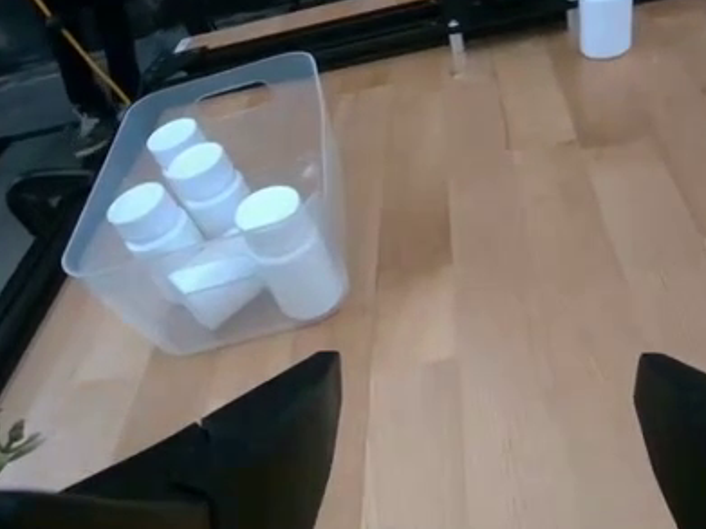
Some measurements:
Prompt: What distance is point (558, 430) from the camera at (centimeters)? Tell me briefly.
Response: The z-distance from the camera to point (558, 430) is 25.1 centimeters.

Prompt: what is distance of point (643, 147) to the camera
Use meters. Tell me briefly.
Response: The distance from the camera to point (643, 147) is 0.370 meters.

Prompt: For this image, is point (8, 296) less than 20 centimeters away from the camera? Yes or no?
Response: no

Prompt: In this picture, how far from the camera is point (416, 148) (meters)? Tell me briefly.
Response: Along the camera's viewing axis, point (416, 148) is 0.443 meters out.

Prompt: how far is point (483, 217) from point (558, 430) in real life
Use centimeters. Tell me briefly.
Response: Point (558, 430) and point (483, 217) sit about 15.7 centimeters from each other.

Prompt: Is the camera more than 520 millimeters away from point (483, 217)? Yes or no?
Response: no

